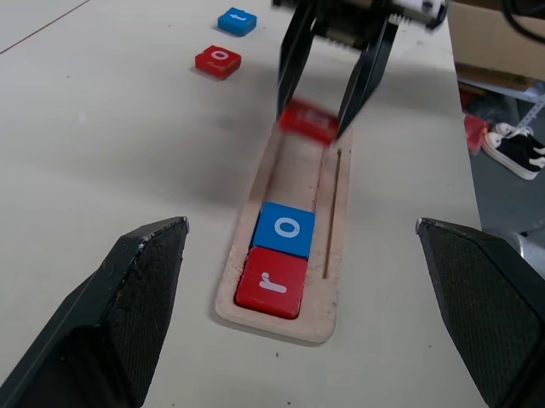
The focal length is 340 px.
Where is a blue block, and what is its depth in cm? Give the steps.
Pixel: (284, 229)
Edges: (258, 222), (311, 235)
Span in the image = √((311 - 258)² + (235 - 222)²) = 55 px
True span ≈ 2.9 cm
Distance from the camera = focal length × true span / span in the image = 340 × 2.9 / 55 = 17.9 cm
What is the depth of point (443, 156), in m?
0.251
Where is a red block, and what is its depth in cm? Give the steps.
Pixel: (271, 284)
Edges: (243, 274), (302, 290)
Span in the image = √((302 - 243)² + (290 - 274)²) = 61 px
True span ≈ 2.9 cm
Distance from the camera = focal length × true span / span in the image = 340 × 2.9 / 61 = 16.2 cm
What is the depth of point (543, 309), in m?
0.058
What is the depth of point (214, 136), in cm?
23.4
